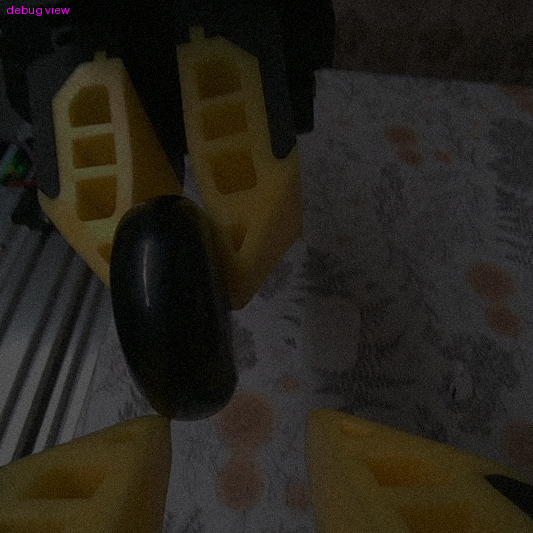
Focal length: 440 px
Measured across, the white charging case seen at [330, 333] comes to 1.7 inches.
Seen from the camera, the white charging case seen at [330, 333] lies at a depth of 12.8 inches.
